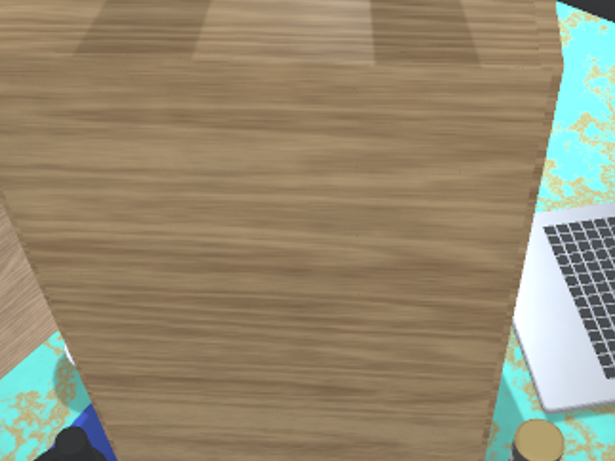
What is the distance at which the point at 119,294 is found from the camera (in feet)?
2.524

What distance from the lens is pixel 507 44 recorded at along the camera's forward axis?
57.4 centimetres

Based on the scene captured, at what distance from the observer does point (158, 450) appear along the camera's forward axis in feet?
3.192

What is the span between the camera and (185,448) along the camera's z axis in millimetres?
964

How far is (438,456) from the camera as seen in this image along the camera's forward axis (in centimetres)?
92.7

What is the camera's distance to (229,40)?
0.590 meters

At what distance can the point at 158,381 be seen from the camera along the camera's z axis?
2.849ft
